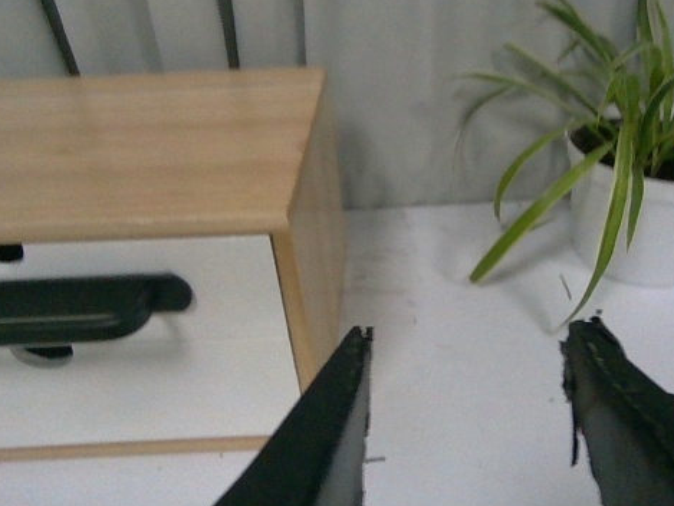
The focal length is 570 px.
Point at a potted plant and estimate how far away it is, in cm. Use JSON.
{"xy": [653, 160], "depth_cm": 55.5}
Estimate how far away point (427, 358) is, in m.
0.50
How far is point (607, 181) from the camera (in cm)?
51.4
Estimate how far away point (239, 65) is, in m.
0.58
